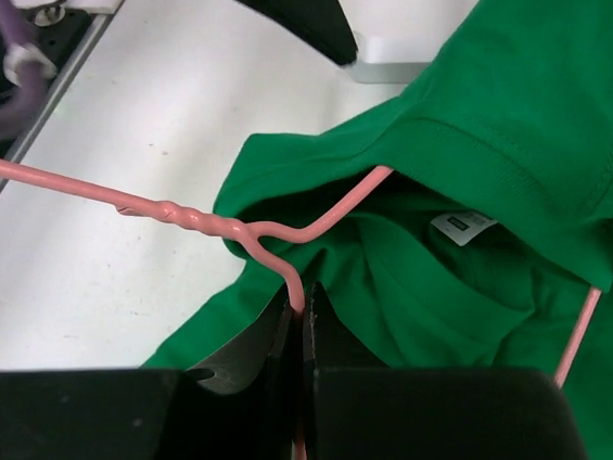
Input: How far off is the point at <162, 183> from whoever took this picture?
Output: 313 mm.
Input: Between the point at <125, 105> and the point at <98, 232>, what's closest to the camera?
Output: The point at <98, 232>.
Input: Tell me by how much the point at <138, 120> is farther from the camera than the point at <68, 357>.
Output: 92 mm.
